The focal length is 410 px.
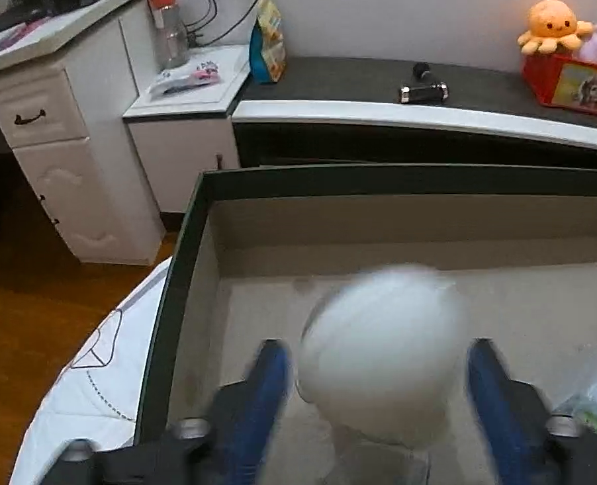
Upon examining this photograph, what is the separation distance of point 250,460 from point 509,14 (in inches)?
49.61

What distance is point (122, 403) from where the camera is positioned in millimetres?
179

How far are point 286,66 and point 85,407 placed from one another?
1.107 m

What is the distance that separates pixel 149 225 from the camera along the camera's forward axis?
3.849 feet

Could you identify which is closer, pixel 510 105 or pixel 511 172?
pixel 511 172

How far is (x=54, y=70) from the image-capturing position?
2.294ft

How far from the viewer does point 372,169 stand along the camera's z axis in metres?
0.194

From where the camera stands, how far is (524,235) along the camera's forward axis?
21.1 centimetres

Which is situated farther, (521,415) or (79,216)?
(79,216)

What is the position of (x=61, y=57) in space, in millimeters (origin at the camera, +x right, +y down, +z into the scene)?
(-522, -379, 694)

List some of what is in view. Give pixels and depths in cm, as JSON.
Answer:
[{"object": "dark-rimmed box", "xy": [183, 271], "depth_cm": 17.3}]

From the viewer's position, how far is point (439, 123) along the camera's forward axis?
2.813 feet

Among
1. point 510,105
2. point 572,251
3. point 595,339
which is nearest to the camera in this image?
point 595,339

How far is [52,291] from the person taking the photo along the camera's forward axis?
1.151 m

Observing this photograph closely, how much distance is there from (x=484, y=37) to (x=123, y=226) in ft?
3.823

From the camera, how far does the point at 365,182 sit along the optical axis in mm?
199

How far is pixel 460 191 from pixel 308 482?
158 mm

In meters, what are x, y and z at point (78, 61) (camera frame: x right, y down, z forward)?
(-0.507, -0.391, 0.748)
